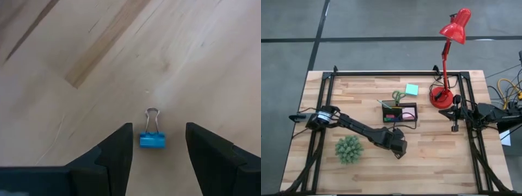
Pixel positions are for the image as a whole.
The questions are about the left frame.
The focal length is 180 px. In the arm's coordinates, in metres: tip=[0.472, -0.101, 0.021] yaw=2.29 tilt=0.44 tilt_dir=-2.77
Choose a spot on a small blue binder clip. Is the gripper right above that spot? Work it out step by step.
Small blue binder clip: at (152, 139)
Spot straight below the gripper: (156, 128)
Offset right in the image ≈ -0.004 m
Offset up in the image ≈ -0.007 m
Image right, in the arm's axes = (cos(yaw), sin(yaw)) = (cos(2.29), sin(2.29)) = (-0.659, 0.752)
Image up, in the arm's axes = (-sin(yaw), cos(yaw)) = (-0.752, -0.659)
Move = offset right · image right + offset up · image up = -0.004 · (-0.659, 0.752) + (-0.007) · (-0.752, -0.659) = (0.008, 0.002) m
Goal = tip + move = (0.472, -0.101) + (0.008, 0.002) = (0.480, -0.099) m
Length of the move = √(0.008² + 0.002²) = 0.008 m
Lined up (within 0.02 m)? 0.008 < 0.02, so yes
